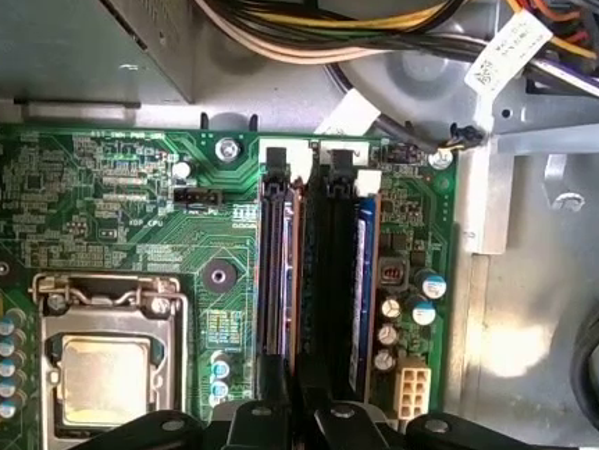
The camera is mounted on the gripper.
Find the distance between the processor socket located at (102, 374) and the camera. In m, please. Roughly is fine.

about 0.18 m

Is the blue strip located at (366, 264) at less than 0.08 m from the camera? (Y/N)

N

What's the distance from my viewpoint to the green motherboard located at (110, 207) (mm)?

about 182 mm

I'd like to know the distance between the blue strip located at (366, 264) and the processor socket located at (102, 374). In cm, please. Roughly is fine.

about 10 cm

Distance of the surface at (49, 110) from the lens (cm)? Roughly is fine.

about 18 cm

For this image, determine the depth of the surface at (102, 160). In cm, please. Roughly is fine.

about 18 cm

